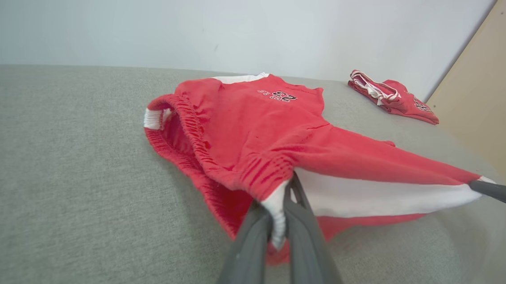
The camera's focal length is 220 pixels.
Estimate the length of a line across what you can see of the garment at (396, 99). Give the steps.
Actual size ≈ 25.1 cm
Edges: (353, 71), (434, 124)
Size in the image = sqrt((434 - 353)^2 + (124 - 71)^2) = 97 px
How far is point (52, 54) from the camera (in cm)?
38.5
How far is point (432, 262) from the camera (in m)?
0.224
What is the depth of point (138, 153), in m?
0.196
